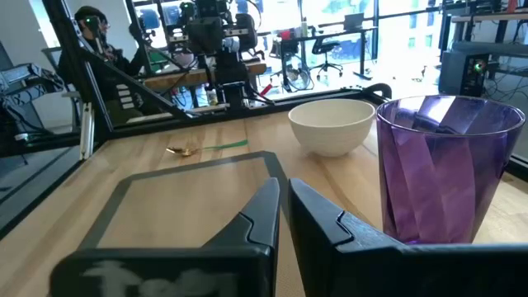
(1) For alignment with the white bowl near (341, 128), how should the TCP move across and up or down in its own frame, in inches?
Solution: 4.5 inches right, 2.6 inches down
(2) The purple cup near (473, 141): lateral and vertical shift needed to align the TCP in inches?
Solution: 4.5 inches right, 0.2 inches up
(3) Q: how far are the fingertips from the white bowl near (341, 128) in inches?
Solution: approximately 13.5 inches
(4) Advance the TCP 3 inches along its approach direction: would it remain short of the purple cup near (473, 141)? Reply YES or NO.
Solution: NO
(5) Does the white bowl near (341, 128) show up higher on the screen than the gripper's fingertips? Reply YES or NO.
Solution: YES
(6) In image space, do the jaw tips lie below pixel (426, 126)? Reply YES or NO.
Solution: YES
